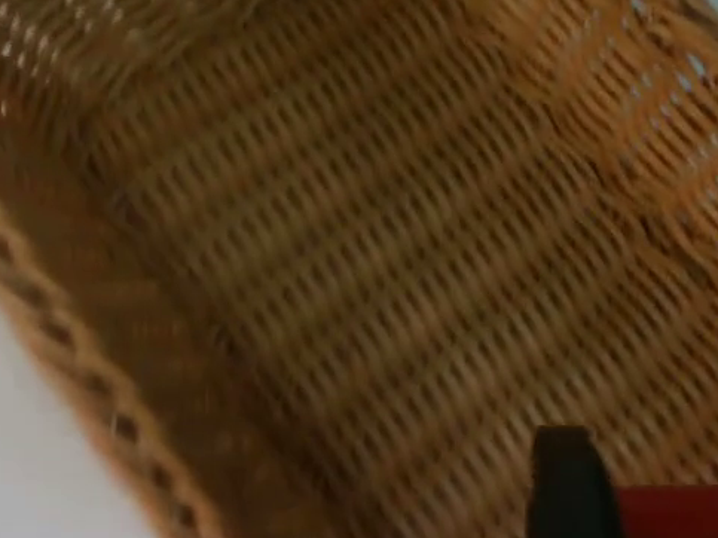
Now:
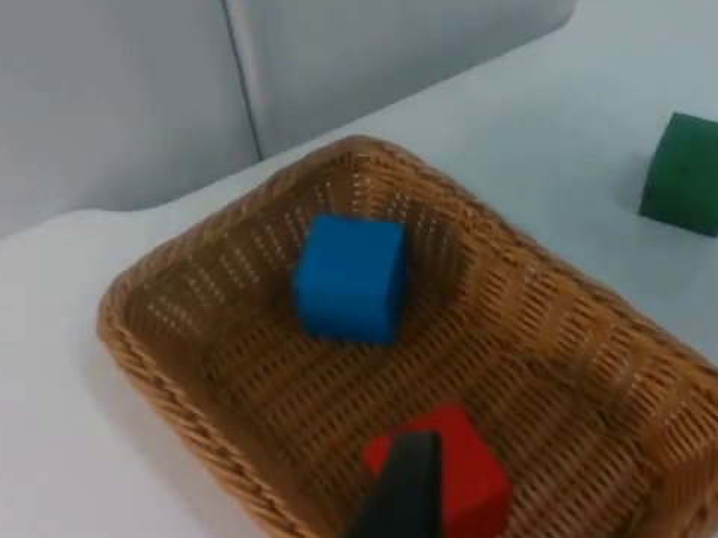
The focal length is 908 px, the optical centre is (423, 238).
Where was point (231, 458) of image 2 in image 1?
[111, 390]
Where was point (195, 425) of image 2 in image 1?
[43, 312]
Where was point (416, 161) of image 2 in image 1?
out of view
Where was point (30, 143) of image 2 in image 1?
out of view
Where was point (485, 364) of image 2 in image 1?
[571, 209]
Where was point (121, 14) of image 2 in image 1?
out of view
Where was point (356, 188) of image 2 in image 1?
out of view
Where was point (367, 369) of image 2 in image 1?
[371, 188]
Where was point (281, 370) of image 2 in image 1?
[220, 169]
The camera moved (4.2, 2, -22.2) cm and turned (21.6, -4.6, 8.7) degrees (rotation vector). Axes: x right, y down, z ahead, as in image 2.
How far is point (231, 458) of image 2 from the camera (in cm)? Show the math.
Match in image 1: (111, 390)
Lens distortion: small
Without the rotation = (111, 390) rotated by (-21.6, 4.6, -8.7) degrees = (207, 825)
Disparity in y = 825 − 458 = 367 px
Pixels from centre = 825 − 238 = 587 px
Depth = (focal length × move down − pixels from centre × move ahead) / disparity = (908 × 2 − 587 × (-22.2)) / 367 = (1816 − (-13031.4)) / 367 = 14847.4 / 367 = 40.5 cm
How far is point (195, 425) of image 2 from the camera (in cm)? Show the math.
Match in image 1: (43, 312)
Lens distortion: small
Without the rotation = (43, 312) rotated by (-21.6, 4.6, -8.7) degrees = (131, 736)
Disparity in y = 736 − 425 = 311 px
Pixels from centre = 736 − 238 = 498 px
Depth = (focal length × move down − pixels from centre × move ahead) / disparity = (908 × 2 − 498 × (-22.2)) / 311 = (1816 − (-11055.6)) / 311 = 12871.6 / 311 = 41.4 cm
